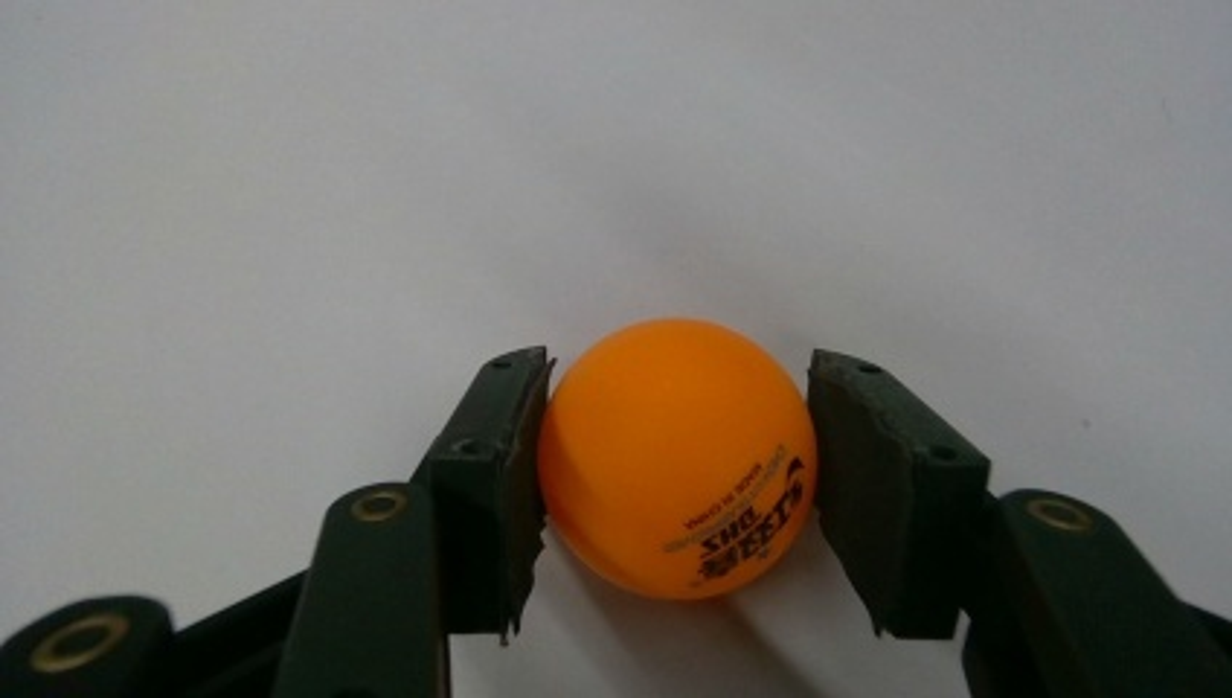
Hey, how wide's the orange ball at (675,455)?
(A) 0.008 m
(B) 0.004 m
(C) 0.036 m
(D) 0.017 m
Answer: C
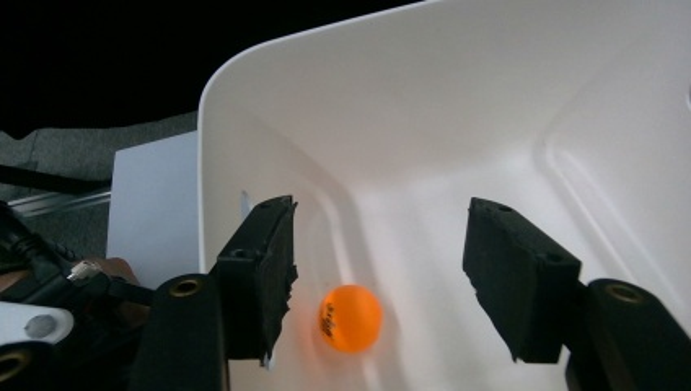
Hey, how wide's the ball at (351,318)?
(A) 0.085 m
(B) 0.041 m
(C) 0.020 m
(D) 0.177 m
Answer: B
